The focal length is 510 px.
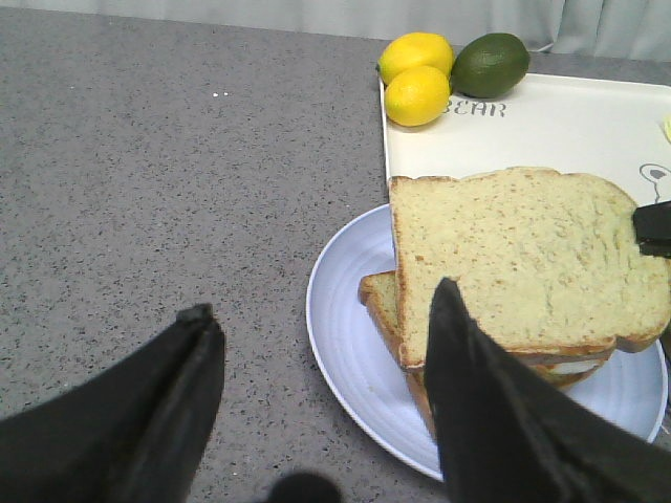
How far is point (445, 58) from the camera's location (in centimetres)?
54.9

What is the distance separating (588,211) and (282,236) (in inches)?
8.77

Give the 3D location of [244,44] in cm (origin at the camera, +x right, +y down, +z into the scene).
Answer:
(-11.6, -23.2, 65.3)

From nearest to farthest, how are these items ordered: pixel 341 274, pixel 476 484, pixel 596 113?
pixel 476 484 → pixel 341 274 → pixel 596 113

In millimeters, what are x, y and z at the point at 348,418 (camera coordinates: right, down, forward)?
(7, 112, 304)

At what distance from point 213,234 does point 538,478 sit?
1.170ft

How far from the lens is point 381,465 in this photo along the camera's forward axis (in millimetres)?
286

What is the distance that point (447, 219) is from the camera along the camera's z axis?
0.280 metres

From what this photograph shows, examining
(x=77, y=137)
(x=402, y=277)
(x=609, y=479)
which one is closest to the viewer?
(x=609, y=479)

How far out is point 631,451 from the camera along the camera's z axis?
7.0 centimetres

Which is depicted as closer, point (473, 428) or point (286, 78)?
point (473, 428)

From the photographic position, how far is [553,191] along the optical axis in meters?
0.285

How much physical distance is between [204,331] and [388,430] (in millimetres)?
216

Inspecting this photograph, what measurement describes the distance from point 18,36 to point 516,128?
593 mm

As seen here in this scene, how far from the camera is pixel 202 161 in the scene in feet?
1.551

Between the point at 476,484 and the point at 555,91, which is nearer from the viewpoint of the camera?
the point at 476,484

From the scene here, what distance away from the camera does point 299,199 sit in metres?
0.445

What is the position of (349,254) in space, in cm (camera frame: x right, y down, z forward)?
(1.0, 1.9, 37.6)

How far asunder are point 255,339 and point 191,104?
0.998 feet

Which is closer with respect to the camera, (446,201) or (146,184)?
(446,201)

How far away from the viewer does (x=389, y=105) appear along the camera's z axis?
20.46 inches

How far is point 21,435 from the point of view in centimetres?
6.5

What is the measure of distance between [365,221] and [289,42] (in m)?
0.375
